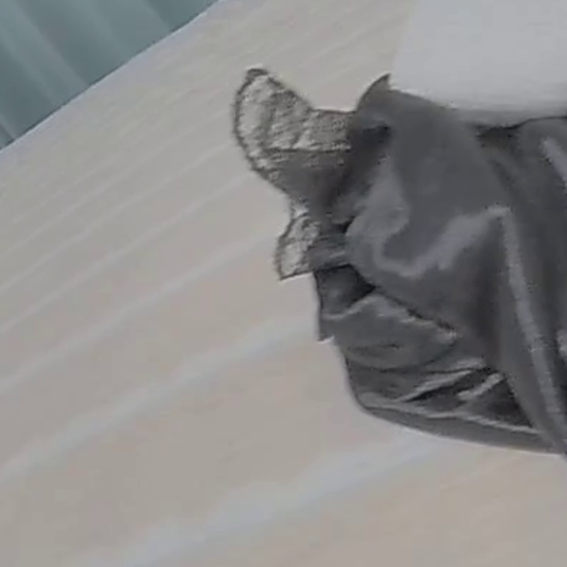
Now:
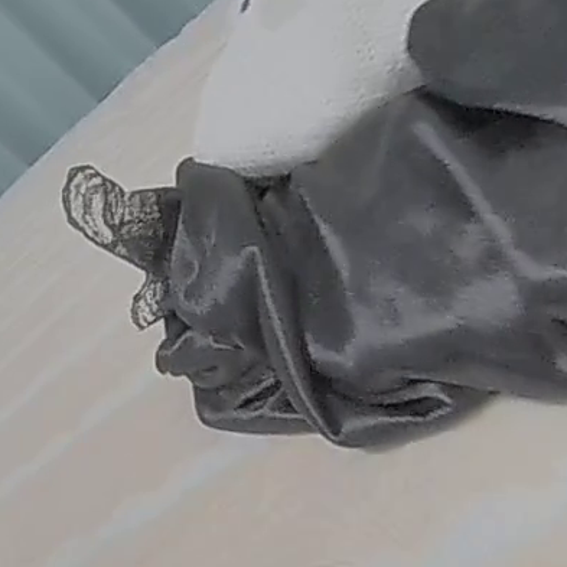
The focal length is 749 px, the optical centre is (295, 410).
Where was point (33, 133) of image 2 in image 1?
[98, 53]
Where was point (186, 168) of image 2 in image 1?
[382, 94]
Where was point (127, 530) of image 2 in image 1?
[248, 524]
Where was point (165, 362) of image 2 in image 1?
[331, 327]
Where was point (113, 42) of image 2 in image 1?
out of view
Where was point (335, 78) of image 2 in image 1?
out of view
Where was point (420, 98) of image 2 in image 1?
out of view
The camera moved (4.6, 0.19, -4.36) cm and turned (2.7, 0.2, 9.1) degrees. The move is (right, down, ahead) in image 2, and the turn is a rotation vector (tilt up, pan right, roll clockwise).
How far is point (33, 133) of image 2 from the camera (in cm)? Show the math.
In image 1: (98, 53)
Lens distortion: too large to triangulate
Depth by eye ~ 144.9 cm
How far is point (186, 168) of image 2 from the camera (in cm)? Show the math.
In image 1: (382, 94)
Lens distortion: too large to triangulate
Depth by eye ~ 23.5 cm
